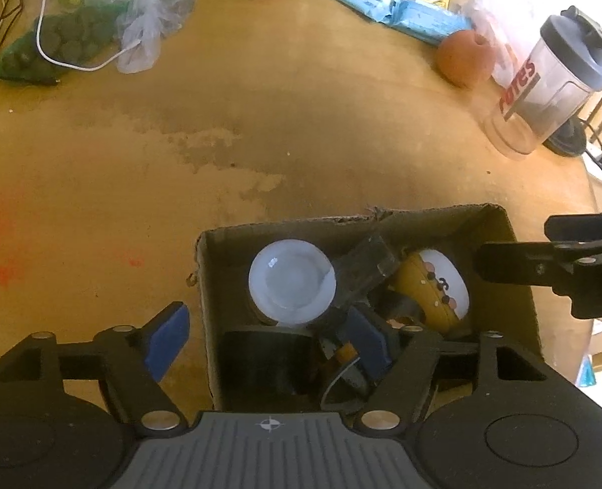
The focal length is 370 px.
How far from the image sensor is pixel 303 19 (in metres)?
0.431

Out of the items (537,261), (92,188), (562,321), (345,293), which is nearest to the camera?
(537,261)

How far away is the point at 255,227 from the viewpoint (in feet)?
0.744

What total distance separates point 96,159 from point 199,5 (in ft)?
0.902

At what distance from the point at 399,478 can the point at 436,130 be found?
0.404m

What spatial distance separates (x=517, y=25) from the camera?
1.268ft

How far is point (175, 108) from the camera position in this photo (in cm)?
34.0

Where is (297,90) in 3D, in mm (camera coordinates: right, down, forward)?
(-2, -165, 375)

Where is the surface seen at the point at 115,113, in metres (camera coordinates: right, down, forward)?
(-0.186, -0.132, 0.326)

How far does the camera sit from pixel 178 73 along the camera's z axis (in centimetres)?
35.9

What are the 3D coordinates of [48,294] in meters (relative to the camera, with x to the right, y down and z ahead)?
(-0.205, 0.044, 0.251)

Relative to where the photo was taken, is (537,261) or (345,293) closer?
(537,261)

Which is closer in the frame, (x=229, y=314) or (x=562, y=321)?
(x=229, y=314)

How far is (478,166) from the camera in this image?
0.382 m

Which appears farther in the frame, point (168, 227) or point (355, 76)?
point (355, 76)

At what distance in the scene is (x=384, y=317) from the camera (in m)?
0.250

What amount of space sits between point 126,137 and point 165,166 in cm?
5.5

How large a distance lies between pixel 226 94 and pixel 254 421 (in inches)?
13.99

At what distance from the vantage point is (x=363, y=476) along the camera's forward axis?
1.93 inches

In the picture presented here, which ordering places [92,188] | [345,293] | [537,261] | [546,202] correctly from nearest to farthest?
[537,261], [345,293], [92,188], [546,202]

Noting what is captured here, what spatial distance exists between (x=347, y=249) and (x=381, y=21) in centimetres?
36.6

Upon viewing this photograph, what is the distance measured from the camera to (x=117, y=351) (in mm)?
84

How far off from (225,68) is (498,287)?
13.74 inches
